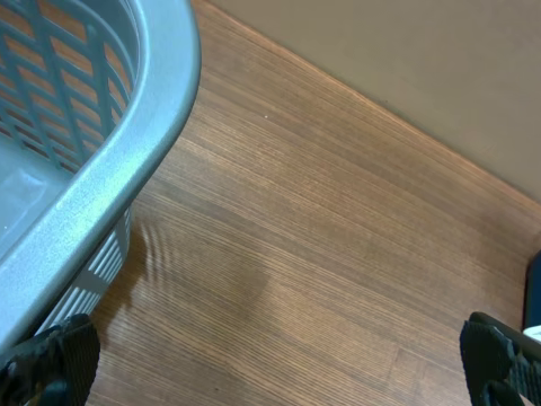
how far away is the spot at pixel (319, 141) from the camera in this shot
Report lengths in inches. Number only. 17.9
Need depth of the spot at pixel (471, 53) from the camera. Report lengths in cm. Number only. 37.4
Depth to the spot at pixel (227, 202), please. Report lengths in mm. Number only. 404
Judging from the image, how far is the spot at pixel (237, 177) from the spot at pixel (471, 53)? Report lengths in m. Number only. 0.282
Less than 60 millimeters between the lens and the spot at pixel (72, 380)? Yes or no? No.
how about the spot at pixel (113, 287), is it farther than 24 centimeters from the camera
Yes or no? Yes.
